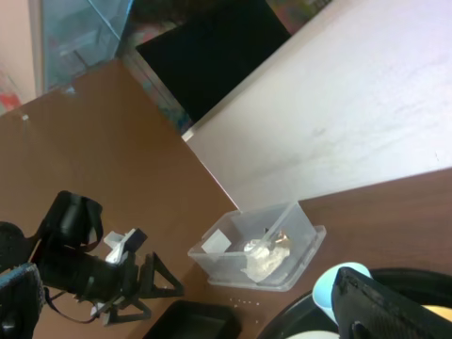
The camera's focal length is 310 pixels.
TCP correction for the shallow black tray at (429, 287): right 0.311 m, down 0.228 m
end effector to the shallow black tray at (429, 287) axial: 0.219 m
